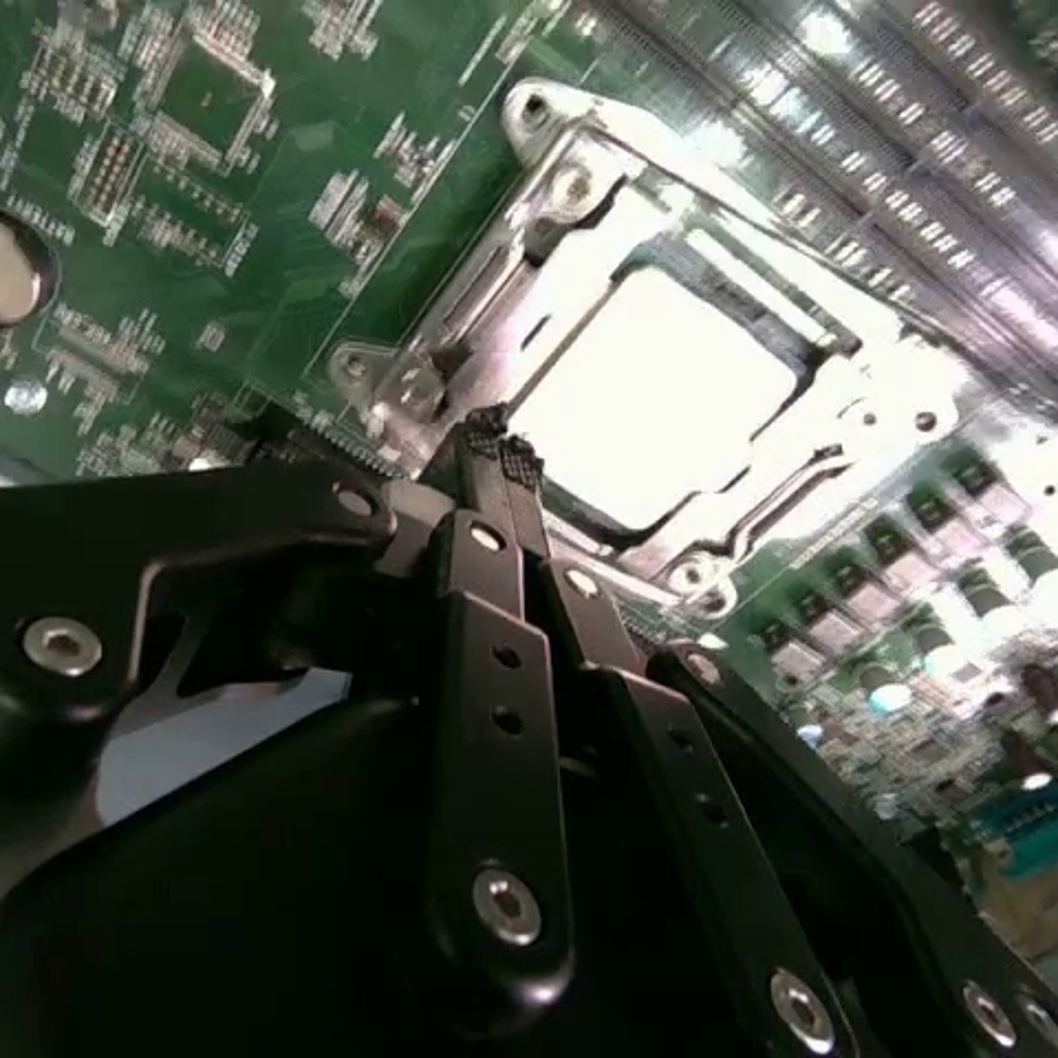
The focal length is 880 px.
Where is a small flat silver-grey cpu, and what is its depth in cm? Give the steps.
Position in the image: (666, 375)
Opposite edges: (579, 496), (726, 318)
Size in pixels = sqrt((726 - 579)**2 + (496 - 318)**2) = 231 px
True size ~ 4.3 cm
Depth = focal length * true size / size in pixels = 880 * 4.3 / 231 = 16.4 cm
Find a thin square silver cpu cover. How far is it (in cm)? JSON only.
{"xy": [607, 225], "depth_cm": 14.4}
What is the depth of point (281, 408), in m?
0.176
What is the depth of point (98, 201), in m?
0.157
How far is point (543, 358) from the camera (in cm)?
15.8
